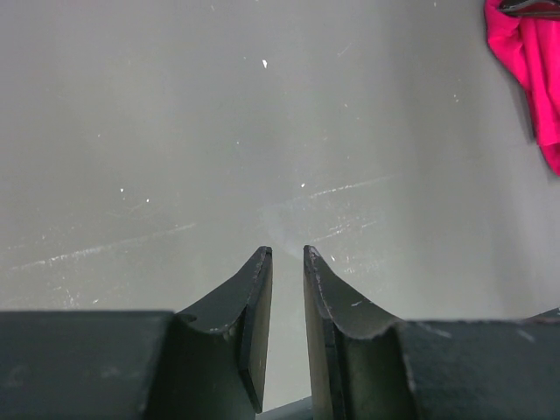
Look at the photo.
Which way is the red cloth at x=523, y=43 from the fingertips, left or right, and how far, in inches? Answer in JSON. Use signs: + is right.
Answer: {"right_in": 8.6}
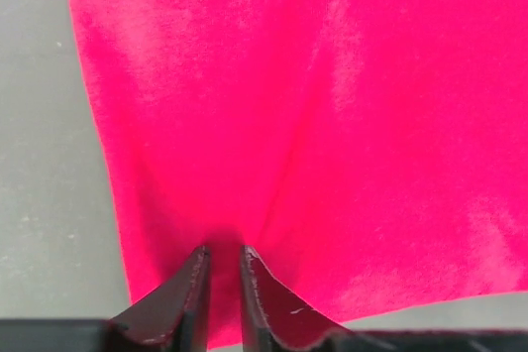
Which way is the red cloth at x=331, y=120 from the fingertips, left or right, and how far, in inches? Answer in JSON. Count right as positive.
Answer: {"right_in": 1.6}
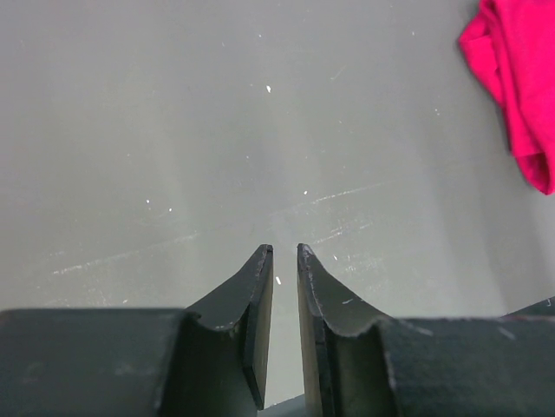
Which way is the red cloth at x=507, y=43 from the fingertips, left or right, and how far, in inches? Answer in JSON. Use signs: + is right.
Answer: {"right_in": 9.0}
